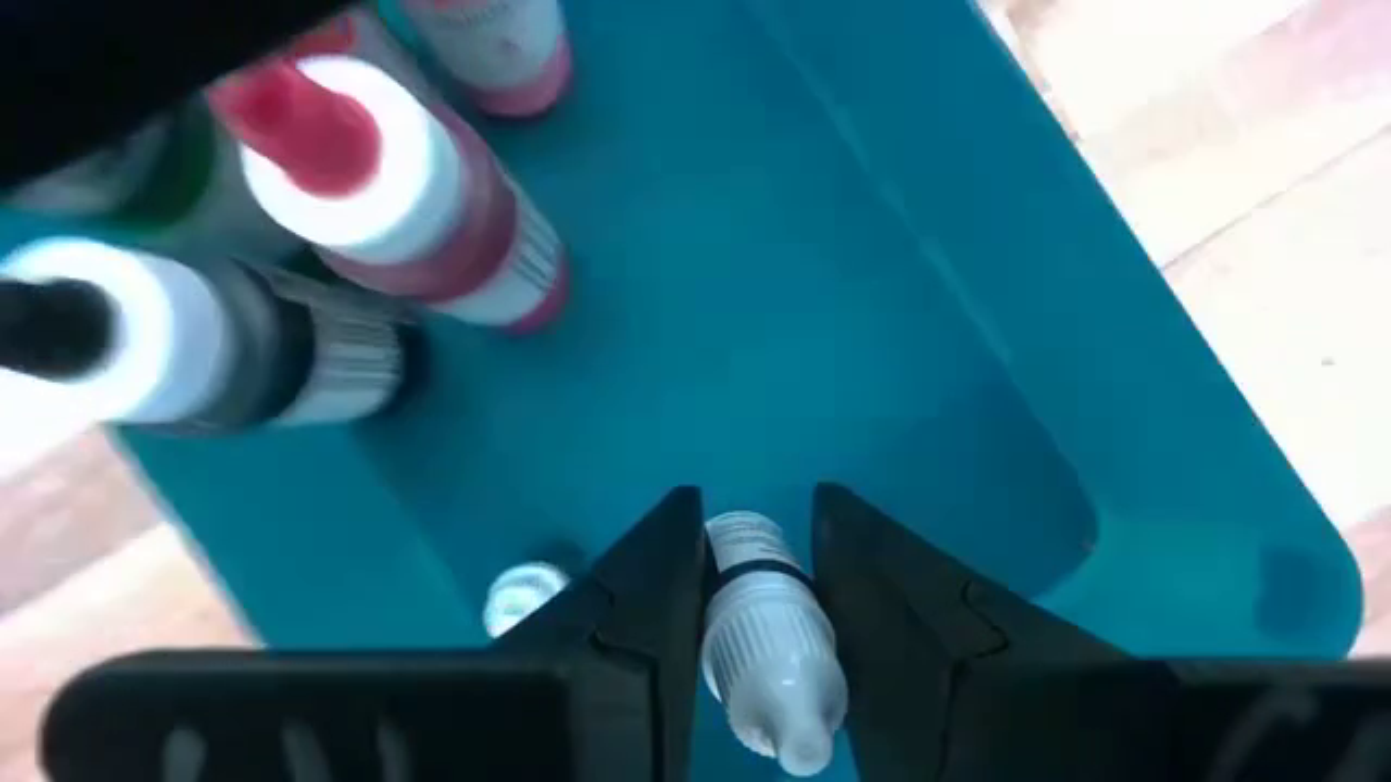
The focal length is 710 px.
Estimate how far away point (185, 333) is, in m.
0.106
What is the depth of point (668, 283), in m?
0.202
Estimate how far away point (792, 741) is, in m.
0.076
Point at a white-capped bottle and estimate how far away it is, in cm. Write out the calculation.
Position in the image: (770, 663)
Endpoints: (702, 660), (831, 629)
Size in the image = √((831 − 702)² + (660 − 629)²) = 133 px
Physical size ≈ 1.6 cm
Depth = focal length × physical size / size in the image = 710 × 1.6 / 133 = 8.5 cm
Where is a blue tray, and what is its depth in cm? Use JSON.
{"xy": [876, 316], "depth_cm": 20.3}
